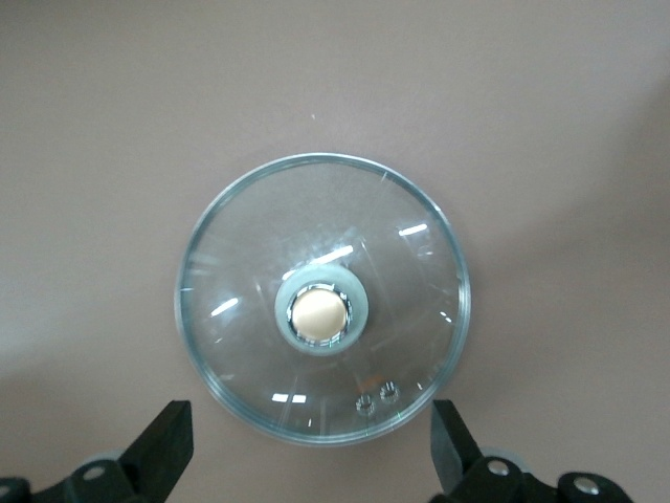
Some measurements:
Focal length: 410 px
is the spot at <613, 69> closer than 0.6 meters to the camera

yes

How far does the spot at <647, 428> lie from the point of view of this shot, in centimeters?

33.1

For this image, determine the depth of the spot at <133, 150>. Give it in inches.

13.1

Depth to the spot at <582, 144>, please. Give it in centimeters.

32.6

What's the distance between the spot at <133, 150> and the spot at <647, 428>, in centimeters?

48.1

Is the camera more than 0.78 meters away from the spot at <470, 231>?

no

